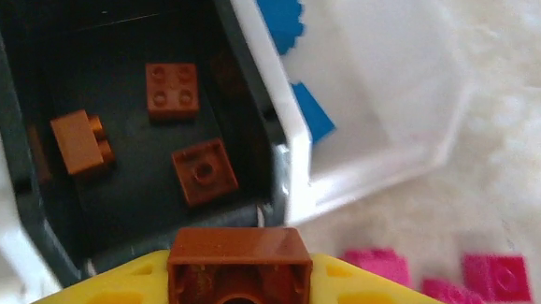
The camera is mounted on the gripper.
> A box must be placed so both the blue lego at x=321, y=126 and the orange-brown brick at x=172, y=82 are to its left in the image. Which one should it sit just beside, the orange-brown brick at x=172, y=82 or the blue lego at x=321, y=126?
the blue lego
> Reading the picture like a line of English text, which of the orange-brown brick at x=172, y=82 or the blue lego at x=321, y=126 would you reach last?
the blue lego
